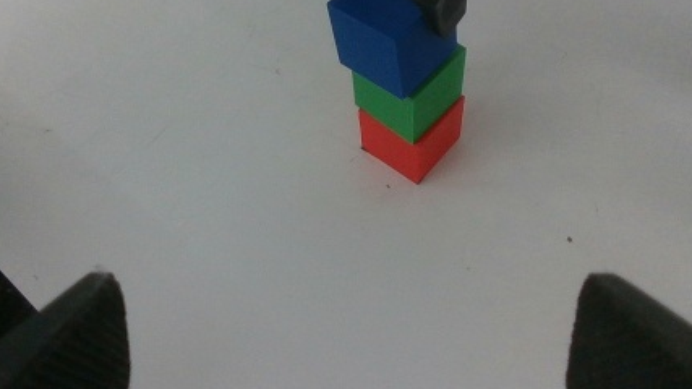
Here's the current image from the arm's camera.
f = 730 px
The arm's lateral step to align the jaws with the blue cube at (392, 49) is 0.038 meters to the right.
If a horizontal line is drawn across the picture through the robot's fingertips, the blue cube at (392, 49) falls above it.
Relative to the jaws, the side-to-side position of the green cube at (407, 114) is 0.053 meters to the right.
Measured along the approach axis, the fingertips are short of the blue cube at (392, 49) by 0.271 meters.
